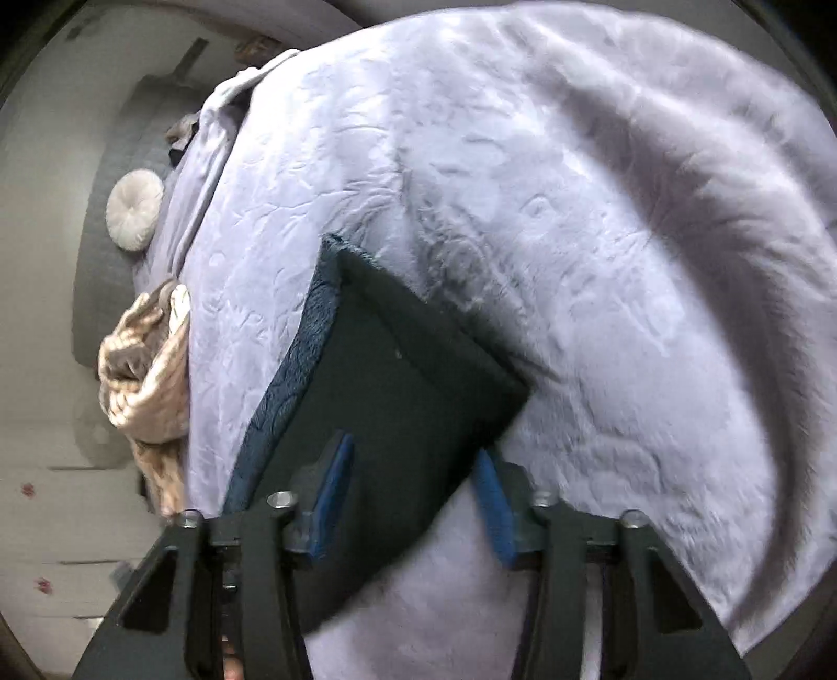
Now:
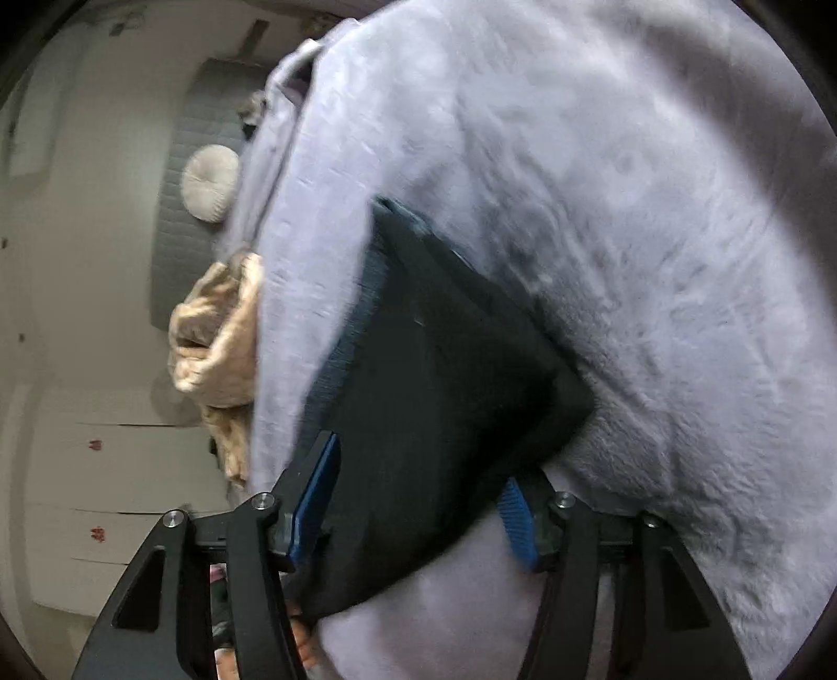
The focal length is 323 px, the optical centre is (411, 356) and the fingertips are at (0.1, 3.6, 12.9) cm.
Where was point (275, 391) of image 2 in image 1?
[213, 419]
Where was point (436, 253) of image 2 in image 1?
[397, 288]
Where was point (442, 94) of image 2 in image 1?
[381, 136]
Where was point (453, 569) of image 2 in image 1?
[429, 567]
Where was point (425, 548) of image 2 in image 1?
[398, 551]
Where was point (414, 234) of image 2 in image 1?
[373, 270]
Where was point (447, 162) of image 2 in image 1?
[384, 200]
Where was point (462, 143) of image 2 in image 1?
[398, 184]
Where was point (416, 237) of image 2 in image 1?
[376, 272]
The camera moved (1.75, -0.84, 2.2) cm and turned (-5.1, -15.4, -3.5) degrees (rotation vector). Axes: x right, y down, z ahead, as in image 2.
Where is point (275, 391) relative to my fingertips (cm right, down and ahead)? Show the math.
In image 1: (213, 419)
Lens distortion: too large to triangulate
Depth by eye ~ 34.1 cm
Right of the camera ~ -15.5 cm
Down from the camera ~ 3.9 cm
From the fingertips = (right, down, depth) - fingertips = (-15.5, 3.9, 34.1) - (0.1, 3.6, 12.9) = (-15.6, 0.3, 21.2) cm
Between the fingers? no
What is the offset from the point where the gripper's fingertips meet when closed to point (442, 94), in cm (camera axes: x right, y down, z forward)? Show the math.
In image 1: (381, 136)
Lens distortion: too large to triangulate
Depth by eye ~ 12.8 cm
Right of the camera ~ 1.6 cm
Down from the camera ~ -13.9 cm
From the fingertips = (right, down, depth) - fingertips = (1.6, -13.9, 12.8) - (0.1, 3.6, 12.9) = (1.5, -17.5, -0.1) cm
Between the fingers? no
